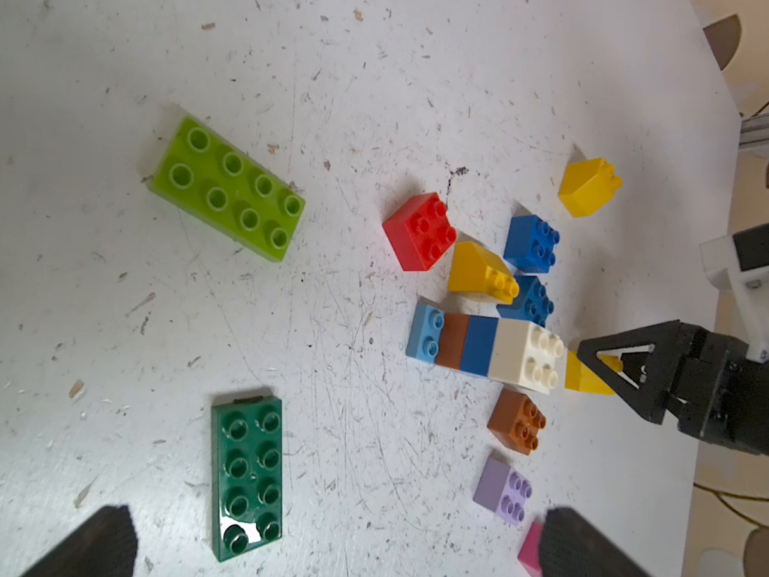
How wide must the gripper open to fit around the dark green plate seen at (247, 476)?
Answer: I'd put it at 3.3 centimetres.
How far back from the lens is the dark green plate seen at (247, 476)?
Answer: It's about 19.2 centimetres away.
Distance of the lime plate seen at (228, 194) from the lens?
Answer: The lime plate seen at (228, 194) sits about 18.1 centimetres away.
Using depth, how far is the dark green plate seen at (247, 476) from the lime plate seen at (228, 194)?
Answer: About 11.8 centimetres.
